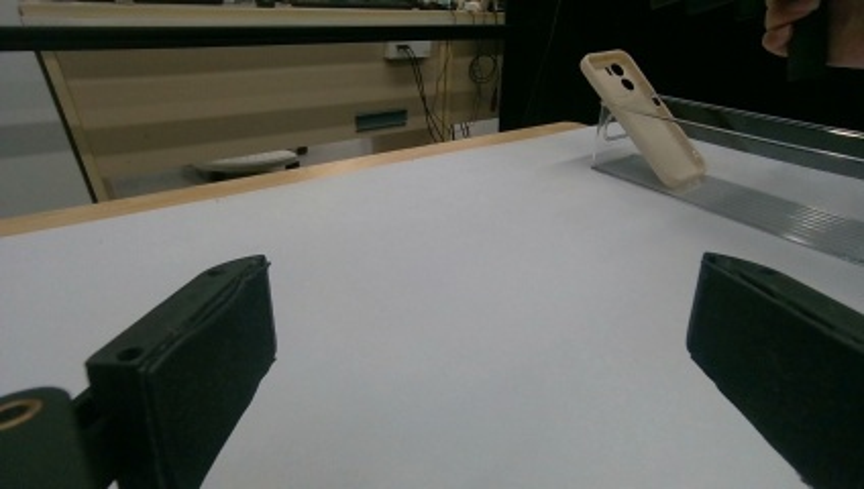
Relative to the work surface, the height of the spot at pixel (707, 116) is 6.8 centimeters.
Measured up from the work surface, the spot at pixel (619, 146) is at 3.2 centimeters.
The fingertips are 9.9 centimeters off the work surface.
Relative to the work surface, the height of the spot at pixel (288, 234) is 0.0 centimeters.
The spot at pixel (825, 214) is 1.8 centimeters above the work surface.
